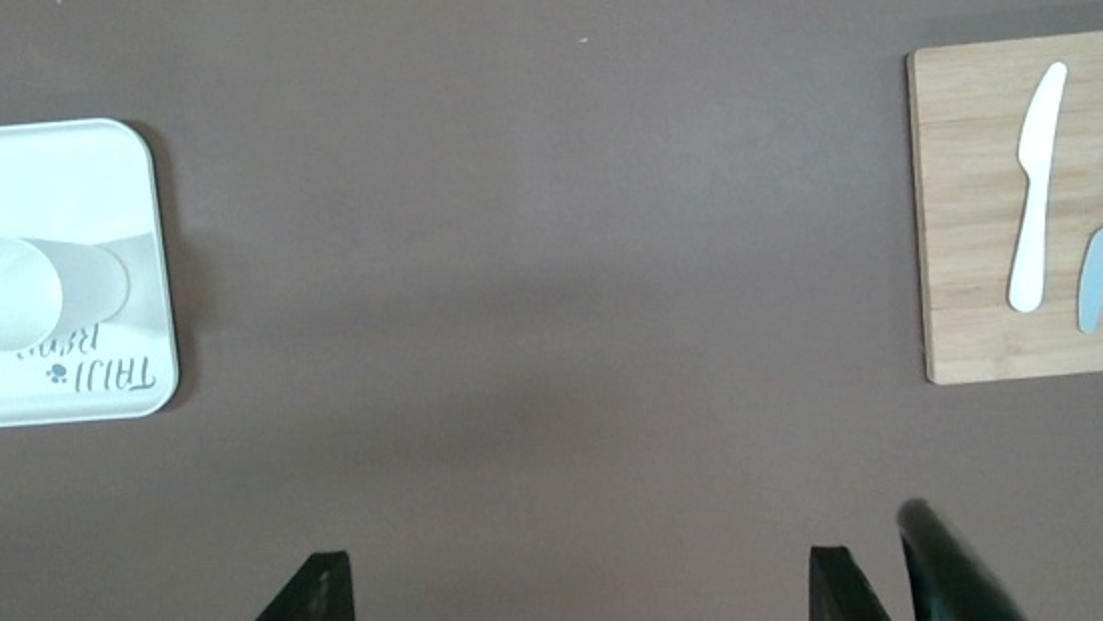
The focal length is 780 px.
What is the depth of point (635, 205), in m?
0.56
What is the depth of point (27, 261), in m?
0.51
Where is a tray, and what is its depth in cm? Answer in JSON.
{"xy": [67, 185], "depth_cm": 56.4}
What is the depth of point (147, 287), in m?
0.57
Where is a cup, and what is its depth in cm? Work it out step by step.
Position in the image: (31, 297)
Endpoints: (57, 243), (57, 335)
Size in pixels = 335 − 243 = 92 px
Physical size ≈ 6.1 cm
Distance = focal length × physical size ÷ size in pixels = 780 × 6.1 ÷ 92 = 51.7 cm
